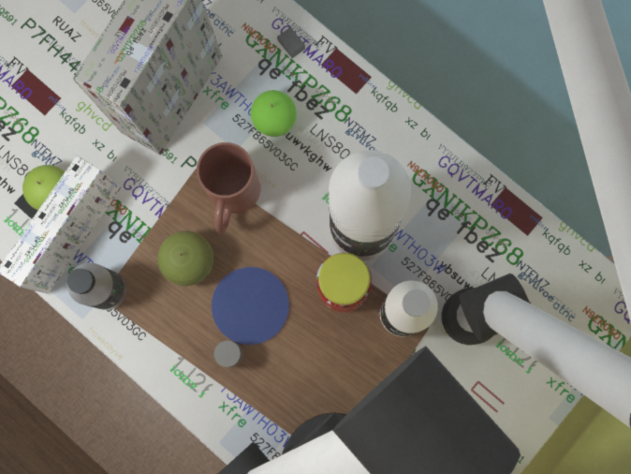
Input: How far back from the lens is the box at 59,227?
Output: The box at 59,227 sits about 0.983 metres away.
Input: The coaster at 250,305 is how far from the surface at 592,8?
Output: They're about 0.591 metres apart.
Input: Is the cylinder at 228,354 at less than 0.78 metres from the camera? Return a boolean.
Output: false
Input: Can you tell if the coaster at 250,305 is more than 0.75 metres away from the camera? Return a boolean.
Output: true
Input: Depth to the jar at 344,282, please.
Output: It's 0.949 metres away.
